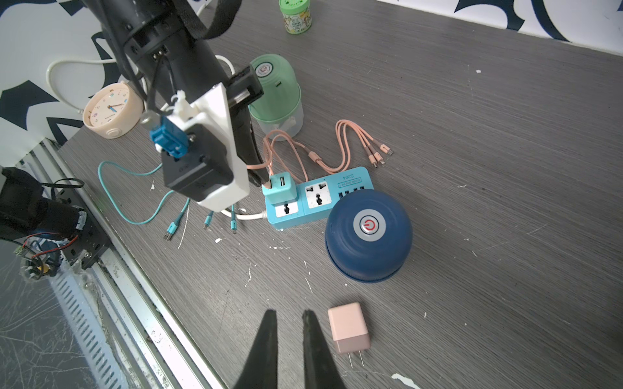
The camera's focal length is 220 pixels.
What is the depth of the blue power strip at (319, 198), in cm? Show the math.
Real span ≈ 15.5 cm
Endpoints: (267, 213), (372, 183)
Span in pixels = √((372 - 267)² + (213 - 183)²) = 109 px
Depth = focal length × real span / span in pixels = 220 × 15.5 / 109 = 31.3 cm
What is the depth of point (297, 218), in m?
0.31
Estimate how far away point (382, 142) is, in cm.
36.2
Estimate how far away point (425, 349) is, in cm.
25.2
